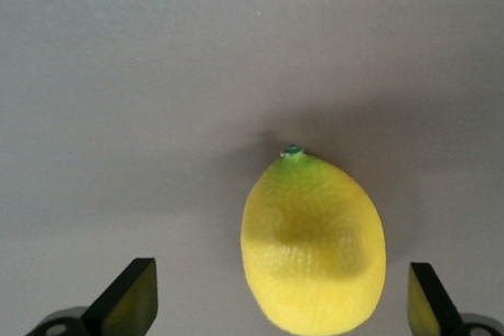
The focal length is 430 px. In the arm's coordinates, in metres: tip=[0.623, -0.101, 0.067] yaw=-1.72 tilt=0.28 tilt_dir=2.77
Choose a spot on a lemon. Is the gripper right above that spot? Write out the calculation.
Lemon: at (312, 238)
Where the gripper would land: (285, 270)
Gap right in the image ≈ 0.010 m
Gap up in the image ≈ 0.012 m
Image right, in the arm's axes = (cos(yaw), sin(yaw)) = (cos(-1.72), sin(-1.72)) = (-0.149, -0.989)
Image up, in the arm's axes = (-sin(yaw), cos(yaw)) = (0.989, -0.149)
Move = gap right * image right + gap up * image up = 0.010 * (-0.149, -0.989) + 0.012 * (0.989, -0.149) = (0.010, -0.012) m
New position = tip + move = (0.623, -0.101) + (0.010, -0.012) = (0.633, -0.113) m
Distance to move = sqrt(0.010^2 + (-0.012)^2) = 0.016 m
Lined up (within 0.02 m)? 0.016 < 0.02, so yes
